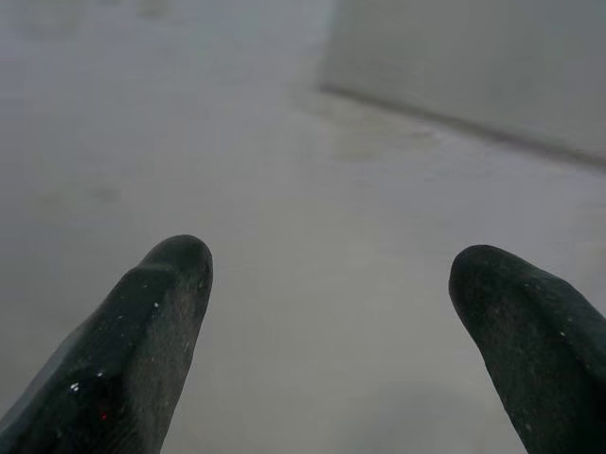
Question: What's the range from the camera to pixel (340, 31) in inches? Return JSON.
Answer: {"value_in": 11.4}

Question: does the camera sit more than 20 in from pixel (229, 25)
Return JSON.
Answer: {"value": false}

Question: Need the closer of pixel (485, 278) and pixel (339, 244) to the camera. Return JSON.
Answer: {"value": "pixel (485, 278)"}

